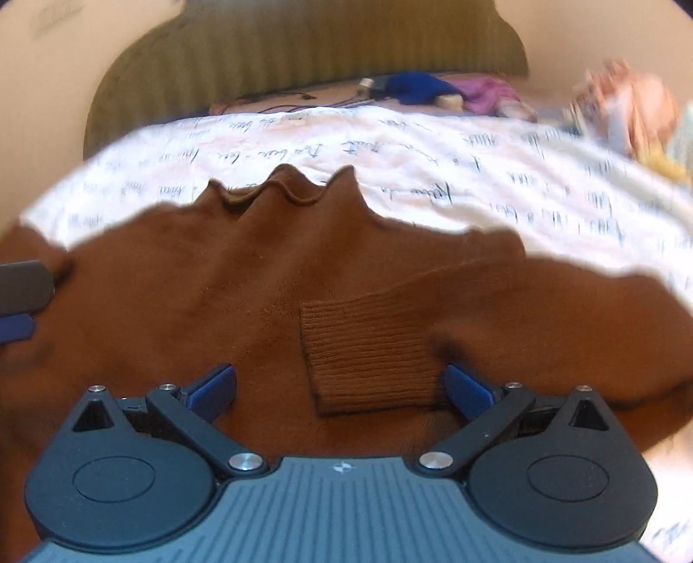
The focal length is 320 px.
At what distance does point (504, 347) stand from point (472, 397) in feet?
0.17

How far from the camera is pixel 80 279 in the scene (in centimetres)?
21.5

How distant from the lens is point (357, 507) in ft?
0.15

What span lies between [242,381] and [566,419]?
140 millimetres

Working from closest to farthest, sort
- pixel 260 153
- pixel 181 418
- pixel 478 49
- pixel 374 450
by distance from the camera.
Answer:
pixel 181 418
pixel 374 450
pixel 260 153
pixel 478 49

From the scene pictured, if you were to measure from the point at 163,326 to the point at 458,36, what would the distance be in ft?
5.12

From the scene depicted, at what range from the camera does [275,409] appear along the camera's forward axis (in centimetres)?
14.1

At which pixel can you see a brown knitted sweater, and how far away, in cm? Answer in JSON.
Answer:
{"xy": [269, 277], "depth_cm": 20.1}

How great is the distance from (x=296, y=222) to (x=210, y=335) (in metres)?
0.11

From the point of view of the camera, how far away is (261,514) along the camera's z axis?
41mm

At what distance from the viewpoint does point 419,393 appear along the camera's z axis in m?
0.14

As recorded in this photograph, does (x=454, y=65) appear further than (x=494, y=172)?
Yes

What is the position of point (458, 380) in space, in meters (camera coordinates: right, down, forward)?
(0.045, 0.035, 0.116)

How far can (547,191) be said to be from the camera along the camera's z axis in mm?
256

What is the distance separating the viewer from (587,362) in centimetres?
12.3

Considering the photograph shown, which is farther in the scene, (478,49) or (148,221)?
(478,49)

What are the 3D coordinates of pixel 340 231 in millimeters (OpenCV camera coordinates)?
(-1, -40, 221)

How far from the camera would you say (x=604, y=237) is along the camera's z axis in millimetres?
206
